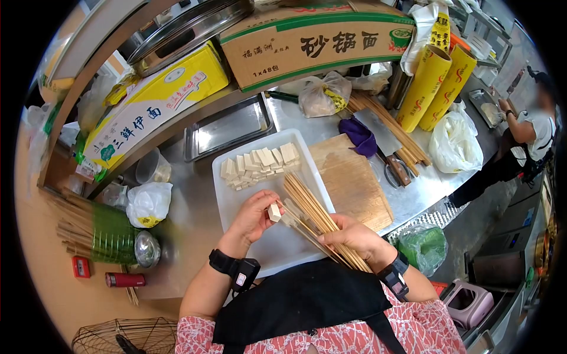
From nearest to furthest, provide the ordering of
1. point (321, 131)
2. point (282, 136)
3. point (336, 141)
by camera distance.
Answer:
point (282, 136)
point (336, 141)
point (321, 131)

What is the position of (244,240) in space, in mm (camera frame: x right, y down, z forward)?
(-85, 108, 315)

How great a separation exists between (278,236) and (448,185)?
669 millimetres

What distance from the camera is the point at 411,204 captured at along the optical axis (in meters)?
0.513

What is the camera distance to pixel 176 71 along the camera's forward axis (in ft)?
0.891

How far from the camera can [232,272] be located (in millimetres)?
289

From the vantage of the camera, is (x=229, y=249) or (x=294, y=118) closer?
(x=229, y=249)

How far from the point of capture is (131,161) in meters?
0.439

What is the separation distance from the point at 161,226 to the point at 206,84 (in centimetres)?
59.7

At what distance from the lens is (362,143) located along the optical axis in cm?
54.6

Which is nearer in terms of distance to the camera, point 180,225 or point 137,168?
point 137,168

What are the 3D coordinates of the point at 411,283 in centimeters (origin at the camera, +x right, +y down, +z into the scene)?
(21.8, 18.5, 23.7)

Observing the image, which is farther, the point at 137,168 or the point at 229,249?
the point at 137,168

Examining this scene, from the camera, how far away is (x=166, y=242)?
0.596 metres

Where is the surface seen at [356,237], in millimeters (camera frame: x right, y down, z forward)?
(112, 96, 288)

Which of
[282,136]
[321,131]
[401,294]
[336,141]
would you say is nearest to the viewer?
[401,294]

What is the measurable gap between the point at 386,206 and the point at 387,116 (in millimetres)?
361

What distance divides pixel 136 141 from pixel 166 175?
31.7 centimetres

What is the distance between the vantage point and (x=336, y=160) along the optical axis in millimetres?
566

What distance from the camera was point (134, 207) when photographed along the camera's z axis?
0.455 m

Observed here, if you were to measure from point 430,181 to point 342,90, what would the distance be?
19.03 inches

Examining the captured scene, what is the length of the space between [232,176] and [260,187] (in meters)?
0.103

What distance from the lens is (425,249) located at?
1.011 m
